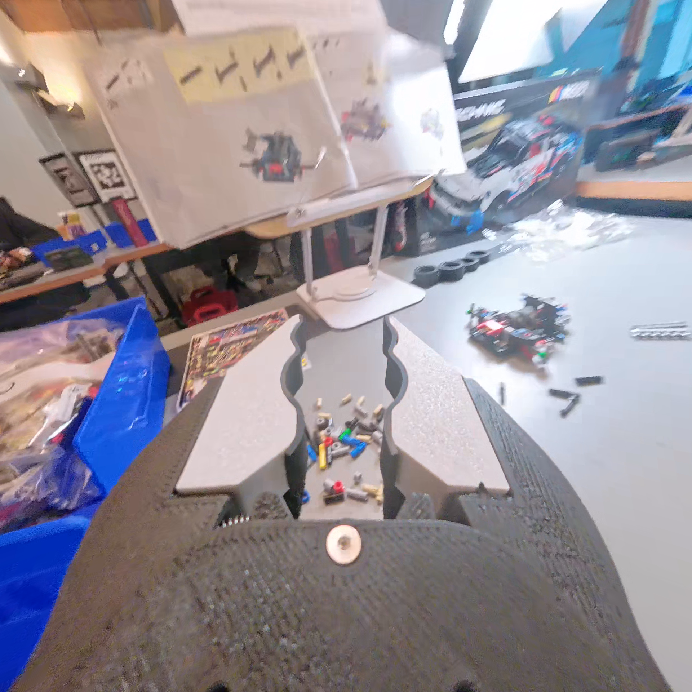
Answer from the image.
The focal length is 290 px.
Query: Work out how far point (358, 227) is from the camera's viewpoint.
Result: That's 247.3 cm.
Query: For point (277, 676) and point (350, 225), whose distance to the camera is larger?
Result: The more distant is point (350, 225).
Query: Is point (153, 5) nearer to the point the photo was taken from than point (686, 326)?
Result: no
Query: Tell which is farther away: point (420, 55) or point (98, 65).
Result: My answer is point (420, 55).
